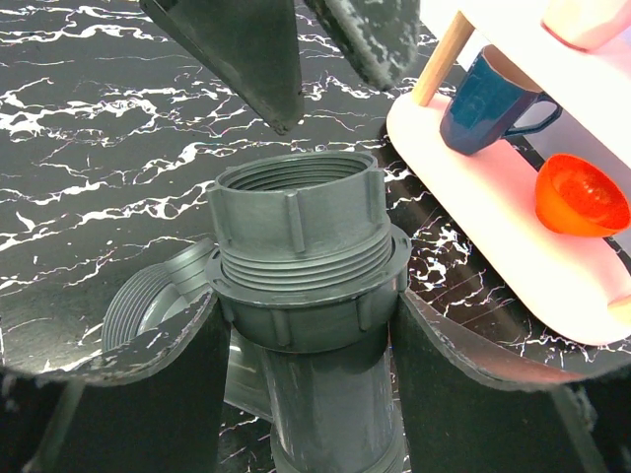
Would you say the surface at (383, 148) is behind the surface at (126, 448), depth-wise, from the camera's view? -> Yes
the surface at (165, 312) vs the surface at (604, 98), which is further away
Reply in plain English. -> The surface at (604, 98), it's more distant.
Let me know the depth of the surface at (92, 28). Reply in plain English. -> It's 470 mm away.
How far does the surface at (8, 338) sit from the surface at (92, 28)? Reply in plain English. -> roughly 390 mm
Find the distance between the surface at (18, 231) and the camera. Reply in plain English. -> 313 mm or so.
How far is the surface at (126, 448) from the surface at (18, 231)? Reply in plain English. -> Looks like 330 mm.
